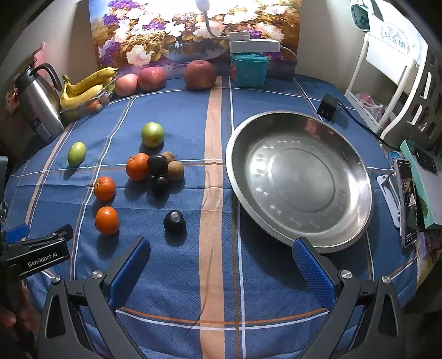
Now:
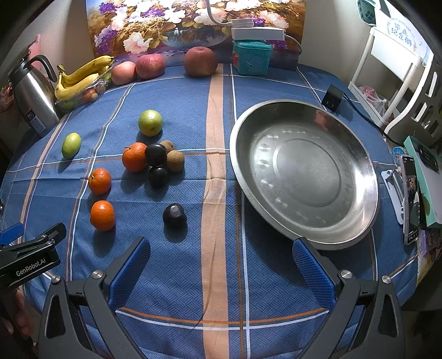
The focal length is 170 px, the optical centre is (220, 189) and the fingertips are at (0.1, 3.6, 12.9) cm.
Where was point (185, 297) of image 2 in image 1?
[183, 298]
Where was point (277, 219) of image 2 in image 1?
[271, 225]
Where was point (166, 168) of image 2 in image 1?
[167, 177]
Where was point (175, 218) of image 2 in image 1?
[175, 223]
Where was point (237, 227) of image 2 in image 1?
[233, 232]
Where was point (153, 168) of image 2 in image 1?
[155, 177]
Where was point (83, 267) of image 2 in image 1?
[87, 269]
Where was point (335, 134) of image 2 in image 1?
[329, 142]
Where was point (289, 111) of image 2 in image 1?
[283, 121]
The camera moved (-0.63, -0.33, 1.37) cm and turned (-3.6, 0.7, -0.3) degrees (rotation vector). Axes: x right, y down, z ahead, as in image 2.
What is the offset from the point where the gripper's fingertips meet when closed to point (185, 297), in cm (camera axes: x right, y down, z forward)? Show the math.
Same point in image 1: (183, 298)
Lens distortion: large, but it mostly cancels out here
Without the rotation = (183, 298) rotated by (3.6, -0.7, 0.3) degrees = (182, 284)
Disparity in y = 284 - 297 = -13 px
Pixels from centre = 284 - 189 = 95 px
Depth = (focal length * move down - pixels from centre * move ahead) / disparity = (170 * (-0.33) - 95 * 1.37) / (-13) = (-56.1 - 130.15) / (-13) = -186.25 / (-13) = 14.3 cm
Right of the camera ~ -3.5 cm
Down from the camera ~ 10.8 cm
From the fingertips = (right, down, depth) - fingertips = (-3.5, 10.8, 14.3) - (0.1, 3.6, 12.9) = (-3.6, 7.2, 1.4) cm
Between the fingers? no
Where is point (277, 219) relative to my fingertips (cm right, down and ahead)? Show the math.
Same point in image 1: (271, 225)
Lens distortion: small
Without the rotation = (271, 225) rotated by (3.6, -0.7, 0.3) degrees = (268, 214)
Disparity in x = 268 - 277 = -9 px, too small to triangulate
Estimated depth ~ 17.4 cm
Right of the camera ~ 6.2 cm
Down from the camera ~ 3.2 cm
From the fingertips = (right, down, depth) - fingertips = (6.2, 3.2, 17.4) - (0.1, 3.6, 12.9) = (6.1, -0.4, 4.5) cm
Between the fingers? no
